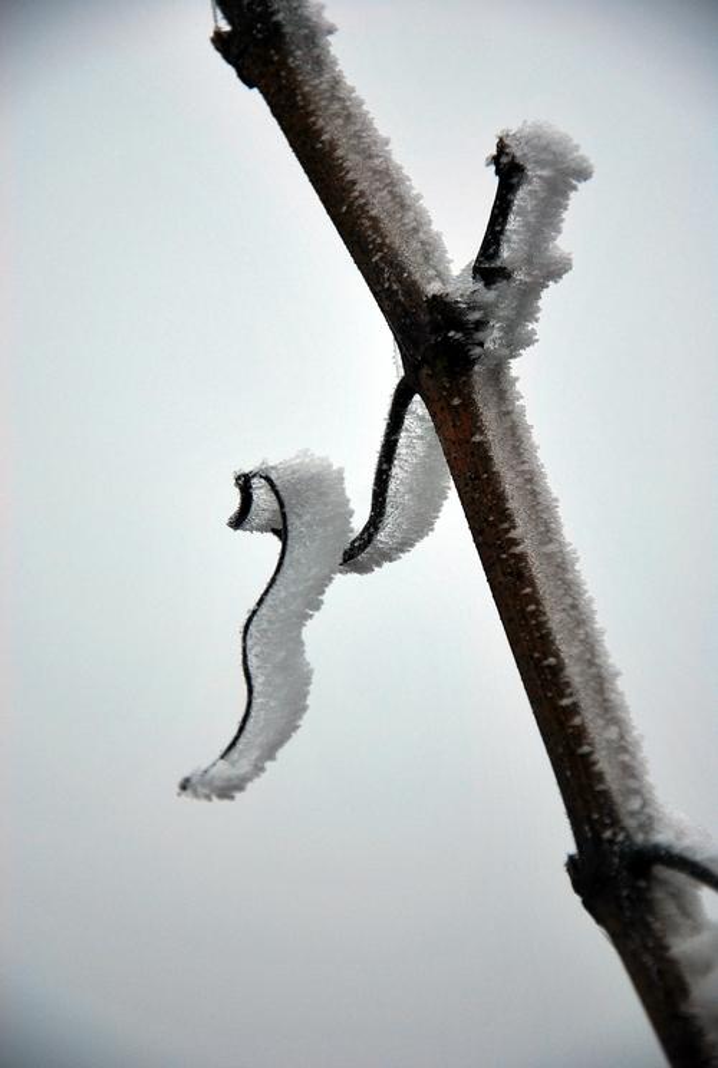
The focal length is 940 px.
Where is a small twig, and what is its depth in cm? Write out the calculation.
Pixel: (382, 470)
Endpoints: (355, 559), (405, 375)
Size in pixels = √((405 - 355)² + (559 - 375)²) = 191 px
Physical size ≈ 2.7 cm
Distance from the camera = focal length · physical size / size in pixels = 940 · 2.7 / 191 = 13.3 cm
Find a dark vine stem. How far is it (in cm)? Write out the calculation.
Pixel: (478, 488)
Endpoints: (277, 0), (701, 1062)
Size in pixels = √((701 - 277)² + (1062 - 0)²) = 1144 px
Physical size ≈ 14.6 cm
Distance from the camera = focal length · physical size / size in pixels = 940 · 14.6 / 1144 = 12.0 cm
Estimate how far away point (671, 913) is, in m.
0.110
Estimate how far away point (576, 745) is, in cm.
11.5
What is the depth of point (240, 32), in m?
0.136
